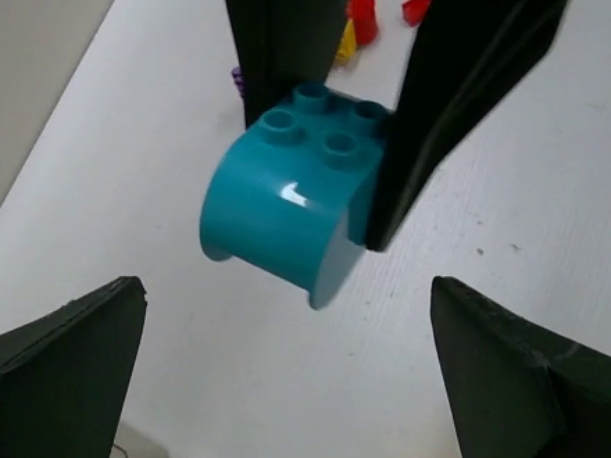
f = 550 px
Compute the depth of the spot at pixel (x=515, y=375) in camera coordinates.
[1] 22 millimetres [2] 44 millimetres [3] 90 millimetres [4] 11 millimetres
3
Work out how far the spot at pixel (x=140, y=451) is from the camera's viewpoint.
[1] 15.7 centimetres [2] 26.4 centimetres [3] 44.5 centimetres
3
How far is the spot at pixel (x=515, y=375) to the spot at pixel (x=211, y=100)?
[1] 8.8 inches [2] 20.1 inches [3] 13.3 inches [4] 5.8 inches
2
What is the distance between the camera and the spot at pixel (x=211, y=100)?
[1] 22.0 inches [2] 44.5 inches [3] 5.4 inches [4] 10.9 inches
1
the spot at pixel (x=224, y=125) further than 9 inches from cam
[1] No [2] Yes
2
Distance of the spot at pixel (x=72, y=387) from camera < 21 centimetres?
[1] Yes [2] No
1
